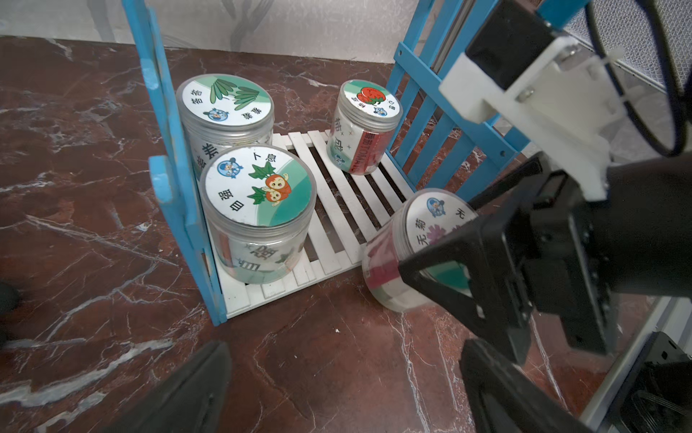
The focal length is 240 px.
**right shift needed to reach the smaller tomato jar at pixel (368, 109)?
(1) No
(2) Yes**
(2)

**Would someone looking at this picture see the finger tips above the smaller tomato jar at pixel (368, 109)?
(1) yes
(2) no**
(2)

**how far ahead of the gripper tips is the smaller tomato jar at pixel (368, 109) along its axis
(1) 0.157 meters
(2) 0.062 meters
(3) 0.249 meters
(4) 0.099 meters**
(3)

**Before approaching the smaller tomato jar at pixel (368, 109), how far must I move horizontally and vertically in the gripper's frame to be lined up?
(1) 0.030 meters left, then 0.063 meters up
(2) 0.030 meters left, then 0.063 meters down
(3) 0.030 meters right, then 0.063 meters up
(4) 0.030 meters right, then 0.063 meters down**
(3)

